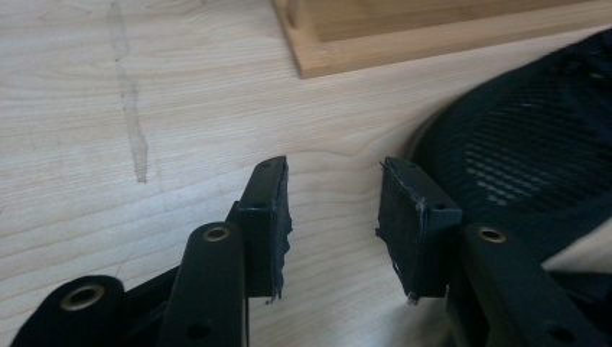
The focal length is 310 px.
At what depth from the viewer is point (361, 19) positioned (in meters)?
0.238

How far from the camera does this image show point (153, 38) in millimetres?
216

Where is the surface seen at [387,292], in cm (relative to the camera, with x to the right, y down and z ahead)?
(4.2, 6.1, 15.9)

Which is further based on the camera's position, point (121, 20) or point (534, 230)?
point (121, 20)

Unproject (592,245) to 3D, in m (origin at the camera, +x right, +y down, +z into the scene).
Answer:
(0.169, 0.042, 0.182)

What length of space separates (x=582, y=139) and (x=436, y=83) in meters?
0.096

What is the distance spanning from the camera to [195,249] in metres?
0.068

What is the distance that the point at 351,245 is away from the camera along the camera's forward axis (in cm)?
16.7

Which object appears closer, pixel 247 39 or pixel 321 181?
pixel 321 181

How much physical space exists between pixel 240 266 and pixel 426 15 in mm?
259

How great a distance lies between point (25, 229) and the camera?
0.154 metres

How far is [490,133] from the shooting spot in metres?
0.156

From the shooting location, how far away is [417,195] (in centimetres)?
8.2

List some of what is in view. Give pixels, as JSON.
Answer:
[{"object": "mesh shoe", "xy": [526, 145]}]

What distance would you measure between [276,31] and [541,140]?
0.596 ft

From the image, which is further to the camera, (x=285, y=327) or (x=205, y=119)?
(x=205, y=119)

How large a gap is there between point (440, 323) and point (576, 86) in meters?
0.145

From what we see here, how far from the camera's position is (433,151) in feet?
0.518
